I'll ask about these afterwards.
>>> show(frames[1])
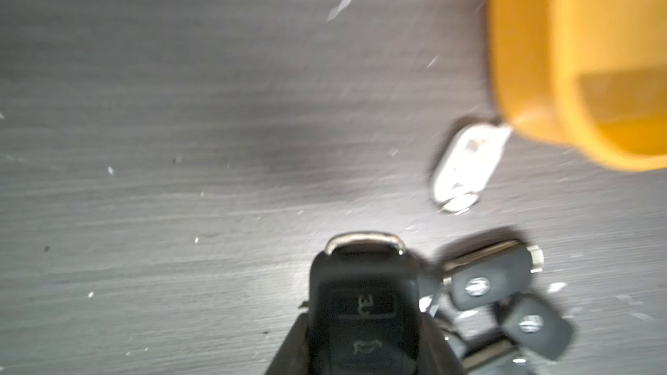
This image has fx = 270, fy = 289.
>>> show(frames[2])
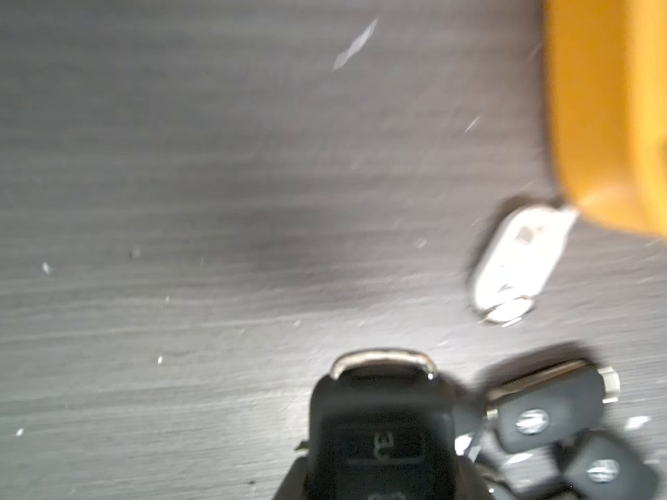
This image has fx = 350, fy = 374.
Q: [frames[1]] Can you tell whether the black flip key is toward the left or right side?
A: Right
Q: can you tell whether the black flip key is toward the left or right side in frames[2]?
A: Right
